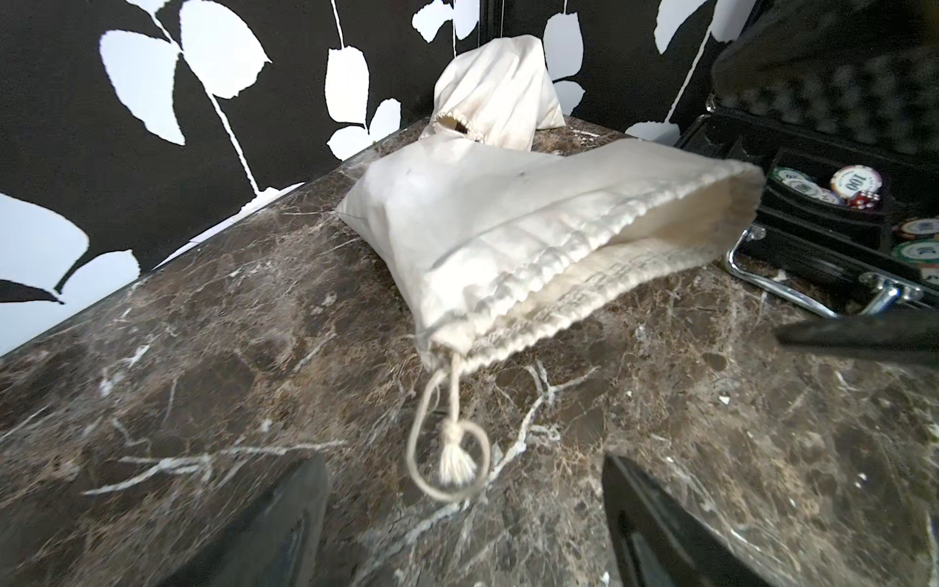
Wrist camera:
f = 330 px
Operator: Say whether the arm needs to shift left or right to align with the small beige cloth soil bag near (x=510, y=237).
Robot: right
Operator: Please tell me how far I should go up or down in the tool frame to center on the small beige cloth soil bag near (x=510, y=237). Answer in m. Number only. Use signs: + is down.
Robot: -0.044
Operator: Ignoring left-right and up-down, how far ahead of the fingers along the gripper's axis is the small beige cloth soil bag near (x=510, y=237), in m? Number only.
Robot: 0.066
